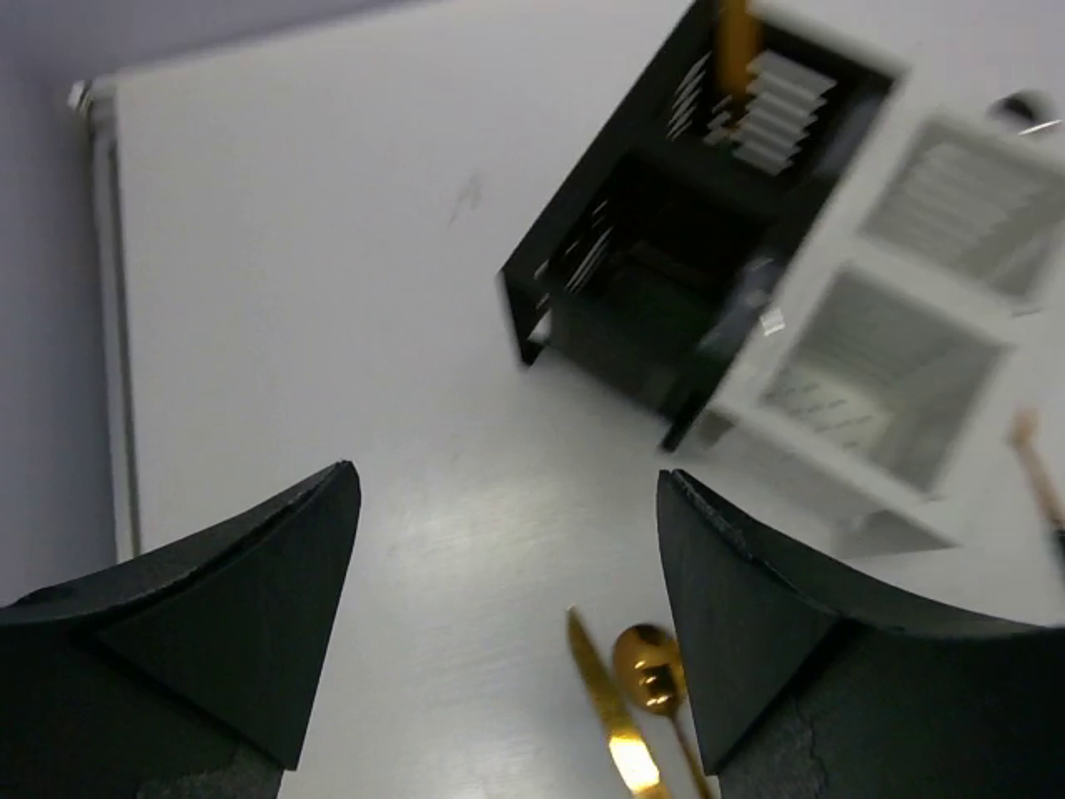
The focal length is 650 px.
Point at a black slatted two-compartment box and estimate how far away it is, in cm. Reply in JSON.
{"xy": [653, 262], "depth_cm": 38.4}
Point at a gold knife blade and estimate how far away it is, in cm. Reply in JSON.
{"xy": [629, 753], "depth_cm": 35.1}
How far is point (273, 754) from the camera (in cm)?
10.5
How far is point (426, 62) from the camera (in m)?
0.478
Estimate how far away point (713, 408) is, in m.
0.275
